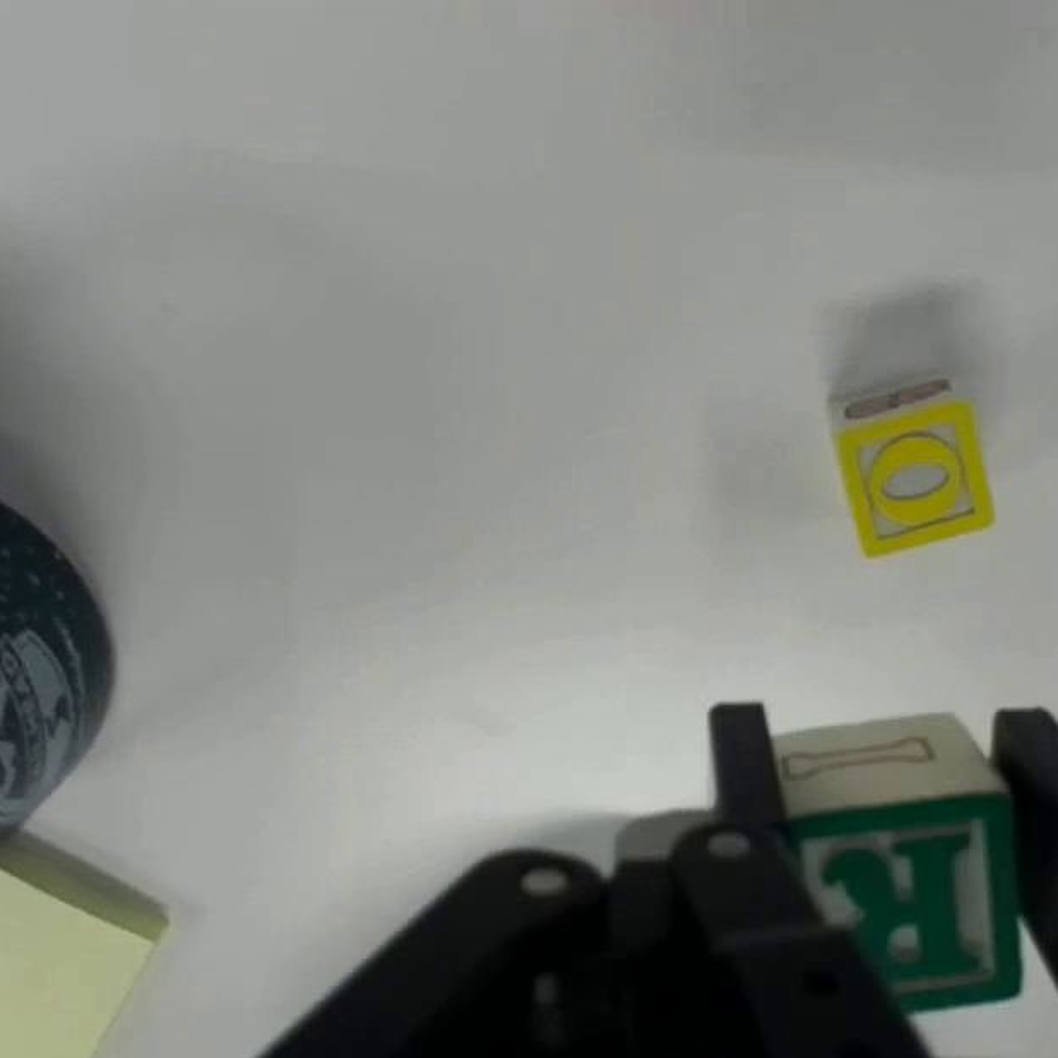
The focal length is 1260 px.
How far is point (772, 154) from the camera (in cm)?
27.9
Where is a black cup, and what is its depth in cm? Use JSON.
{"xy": [14, 634], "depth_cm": 30.3}
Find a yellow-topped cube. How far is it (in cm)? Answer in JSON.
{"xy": [915, 481], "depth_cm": 27.8}
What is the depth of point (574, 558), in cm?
32.2
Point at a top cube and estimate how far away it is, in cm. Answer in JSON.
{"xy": [911, 899], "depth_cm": 15.8}
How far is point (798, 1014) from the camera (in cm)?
9.4
